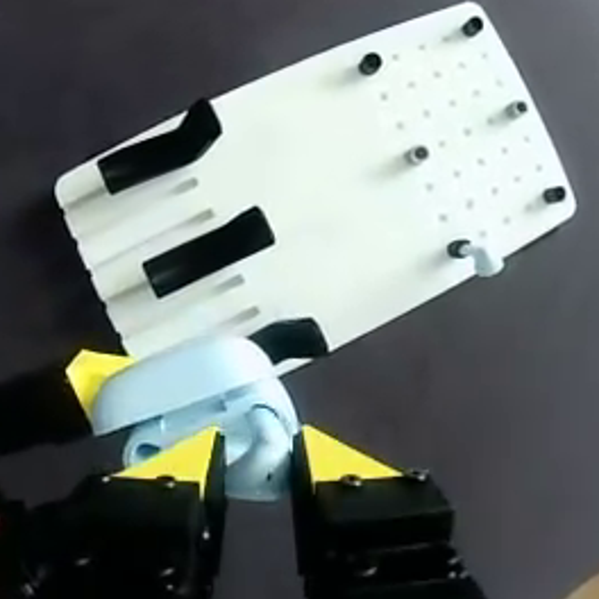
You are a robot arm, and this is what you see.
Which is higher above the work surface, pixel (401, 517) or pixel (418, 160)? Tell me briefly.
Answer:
It's pixel (401, 517).
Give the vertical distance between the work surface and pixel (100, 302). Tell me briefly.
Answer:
It's 0 millimeters up.
